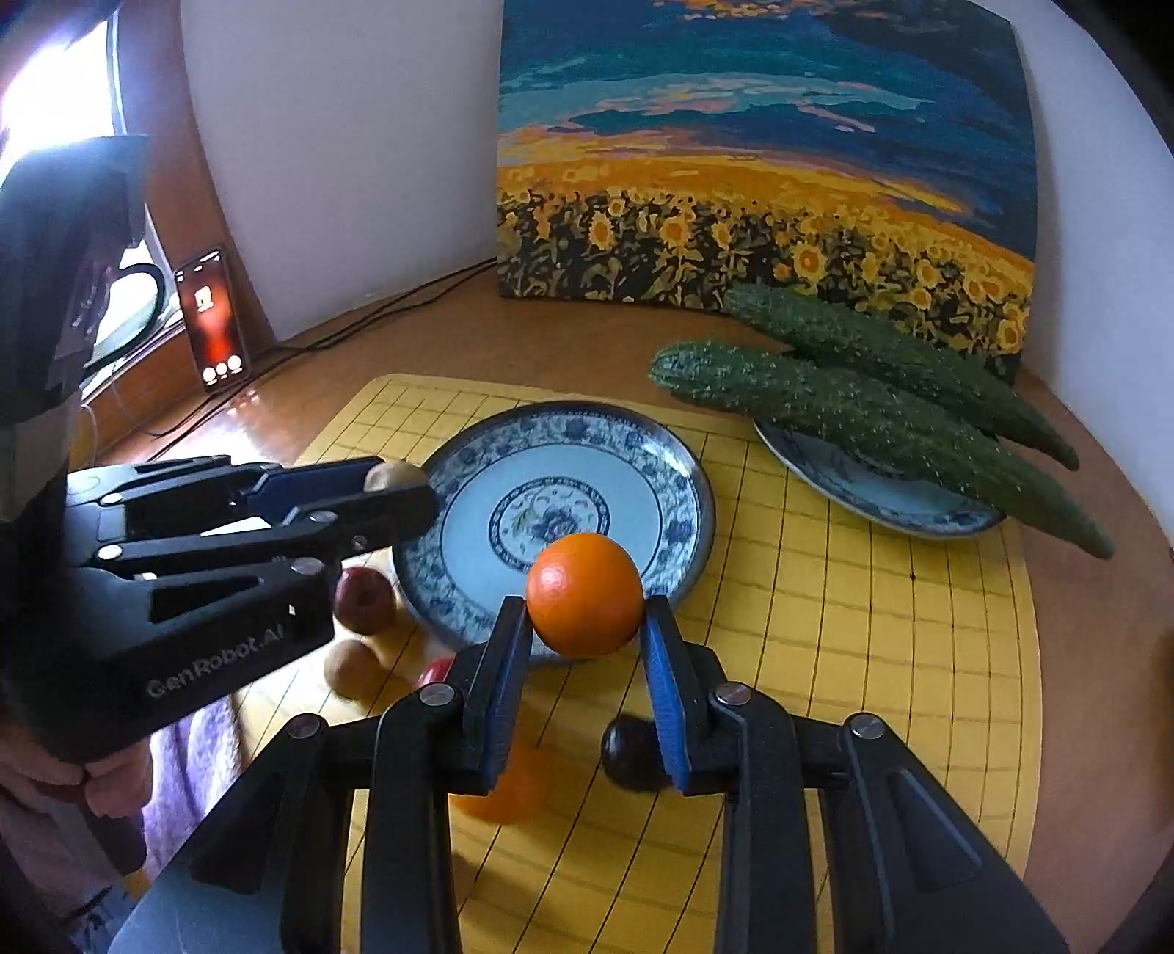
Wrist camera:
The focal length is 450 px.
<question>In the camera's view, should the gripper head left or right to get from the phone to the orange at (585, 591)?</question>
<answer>Right</answer>
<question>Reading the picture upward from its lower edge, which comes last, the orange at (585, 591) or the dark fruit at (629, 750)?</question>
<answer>The orange</answer>
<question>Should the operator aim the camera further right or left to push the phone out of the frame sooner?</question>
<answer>Right</answer>
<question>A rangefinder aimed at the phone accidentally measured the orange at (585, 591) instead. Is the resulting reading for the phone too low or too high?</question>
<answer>Too low</answer>
